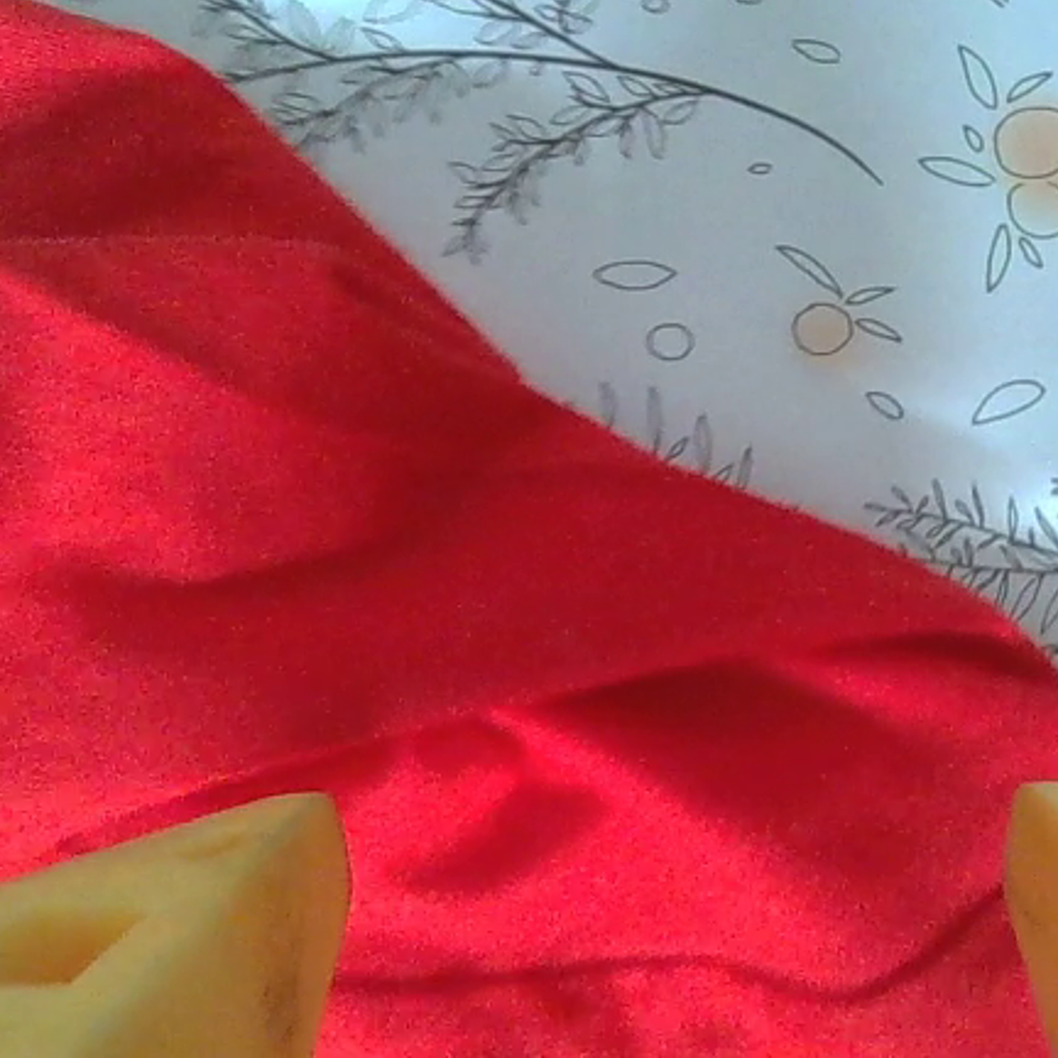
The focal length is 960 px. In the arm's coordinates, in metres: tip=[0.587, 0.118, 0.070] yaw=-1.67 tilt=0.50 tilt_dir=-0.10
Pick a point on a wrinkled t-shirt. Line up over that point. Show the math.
Wrinkled t-shirt: at (488, 691)
Where the gripper would land: (675, 765)
Error right in the image ≈ -0.023 m
Error up in the image ≈ 0.011 m
Image right, in the arm's axes = (cos(yaw), sin(yaw)) = (cos(-1.67), sin(-1.67)) = (-0.099, -0.995)
Image up, in the arm's axes = (-sin(yaw), cos(yaw)) = (0.995, -0.099)
Move = error right * image right + error up * image up = -0.023 * (-0.099, -0.995) + 0.011 * (0.995, -0.099) = (0.013, 0.022) m
Goal = tip + move = (0.587, 0.118) + (0.013, 0.022) = (0.600, 0.140) m
Length of the move = sqrt(0.013^2 + 0.022^2) = 0.026 m
Already lined up (within 0.02 m)? 0.026 >= 0.02, so no
